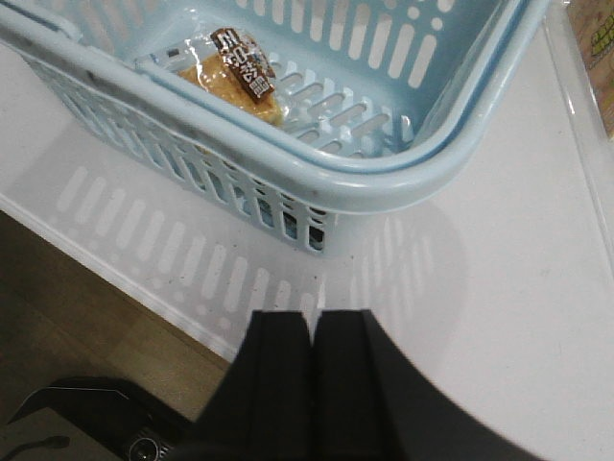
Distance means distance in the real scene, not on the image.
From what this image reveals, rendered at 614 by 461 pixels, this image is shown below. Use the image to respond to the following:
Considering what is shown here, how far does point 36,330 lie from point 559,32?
3.707 ft

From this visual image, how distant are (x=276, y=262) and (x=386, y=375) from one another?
280mm

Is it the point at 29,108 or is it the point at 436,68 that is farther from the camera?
the point at 29,108

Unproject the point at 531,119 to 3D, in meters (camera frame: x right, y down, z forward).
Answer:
(0.205, -0.090, 0.428)

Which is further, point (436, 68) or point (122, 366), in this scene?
point (122, 366)

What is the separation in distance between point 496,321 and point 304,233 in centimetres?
16.1

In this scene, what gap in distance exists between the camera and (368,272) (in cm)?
36.4

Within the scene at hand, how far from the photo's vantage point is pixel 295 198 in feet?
0.653

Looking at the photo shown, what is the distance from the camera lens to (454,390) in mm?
333

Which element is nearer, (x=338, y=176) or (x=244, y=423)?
(x=244, y=423)

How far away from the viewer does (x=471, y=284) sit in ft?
1.194

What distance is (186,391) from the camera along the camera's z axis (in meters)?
1.033

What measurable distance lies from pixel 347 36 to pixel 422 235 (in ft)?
0.574

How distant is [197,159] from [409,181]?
0.530 ft

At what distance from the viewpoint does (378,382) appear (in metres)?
0.085

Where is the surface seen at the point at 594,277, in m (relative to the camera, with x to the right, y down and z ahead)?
(0.225, 0.045, 0.370)

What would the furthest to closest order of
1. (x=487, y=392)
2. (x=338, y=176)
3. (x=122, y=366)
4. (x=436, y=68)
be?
(x=122, y=366) → (x=436, y=68) → (x=487, y=392) → (x=338, y=176)

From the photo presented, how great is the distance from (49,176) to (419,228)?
0.302 m

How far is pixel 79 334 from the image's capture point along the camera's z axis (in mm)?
1071

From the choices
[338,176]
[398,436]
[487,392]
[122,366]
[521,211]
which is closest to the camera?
[398,436]

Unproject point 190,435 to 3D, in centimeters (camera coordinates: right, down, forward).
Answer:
(-1.8, 3.4, 7.5)

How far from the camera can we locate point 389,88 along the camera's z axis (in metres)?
0.415

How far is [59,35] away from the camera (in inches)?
8.19
